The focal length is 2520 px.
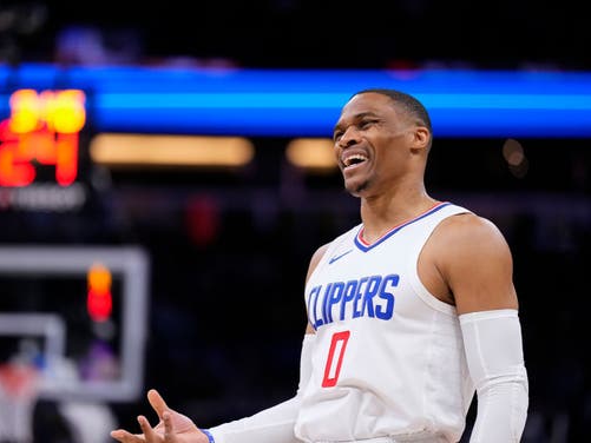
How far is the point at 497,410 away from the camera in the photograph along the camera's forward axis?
5.42 metres

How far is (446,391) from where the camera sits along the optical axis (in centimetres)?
570

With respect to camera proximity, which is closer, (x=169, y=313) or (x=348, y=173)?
(x=348, y=173)

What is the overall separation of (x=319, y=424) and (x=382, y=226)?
0.57 metres

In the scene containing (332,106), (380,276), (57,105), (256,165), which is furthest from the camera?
(256,165)

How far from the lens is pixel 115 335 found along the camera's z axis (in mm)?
18499

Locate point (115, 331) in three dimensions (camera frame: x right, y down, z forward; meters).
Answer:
(-1.33, 0.81, 18.59)

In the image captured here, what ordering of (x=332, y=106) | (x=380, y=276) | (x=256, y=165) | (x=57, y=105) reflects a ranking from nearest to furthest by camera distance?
(x=380, y=276), (x=57, y=105), (x=332, y=106), (x=256, y=165)

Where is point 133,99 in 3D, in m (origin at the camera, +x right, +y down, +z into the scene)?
(-1.32, -0.99, 20.50)

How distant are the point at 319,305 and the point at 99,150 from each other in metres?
18.3

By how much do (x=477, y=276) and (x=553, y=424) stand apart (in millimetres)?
14021

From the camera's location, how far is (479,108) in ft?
66.1

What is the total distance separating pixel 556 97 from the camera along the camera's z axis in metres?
20.1

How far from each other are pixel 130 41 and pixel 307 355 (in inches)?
607

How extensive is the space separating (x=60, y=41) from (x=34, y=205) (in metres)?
5.35

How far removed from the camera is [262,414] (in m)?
6.49

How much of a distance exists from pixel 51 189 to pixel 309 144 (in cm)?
795

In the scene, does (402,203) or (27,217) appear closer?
(402,203)

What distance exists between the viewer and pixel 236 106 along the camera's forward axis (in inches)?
815

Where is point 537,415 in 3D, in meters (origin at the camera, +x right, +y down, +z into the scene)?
(1.85, 1.48, 19.26)

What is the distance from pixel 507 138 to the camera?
23.1m

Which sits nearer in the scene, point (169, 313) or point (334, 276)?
point (334, 276)

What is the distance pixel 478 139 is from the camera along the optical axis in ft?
77.9
